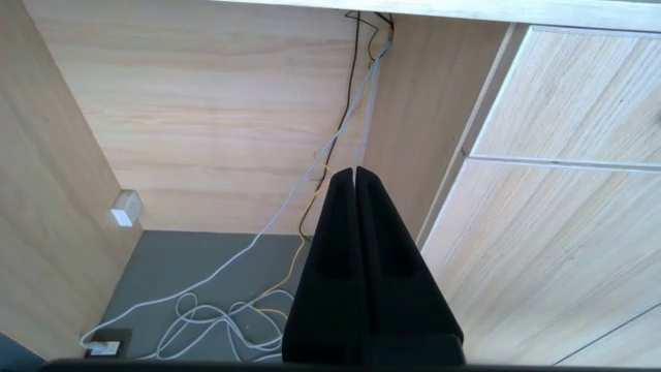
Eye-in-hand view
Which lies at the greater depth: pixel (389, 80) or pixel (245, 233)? Pixel (245, 233), by depth.
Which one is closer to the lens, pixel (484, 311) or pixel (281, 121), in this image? Pixel (484, 311), it seems.
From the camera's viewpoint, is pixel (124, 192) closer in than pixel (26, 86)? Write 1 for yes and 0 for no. 0
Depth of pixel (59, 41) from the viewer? 0.735 m or so.
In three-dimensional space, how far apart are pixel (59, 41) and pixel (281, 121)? 0.494 m or so.
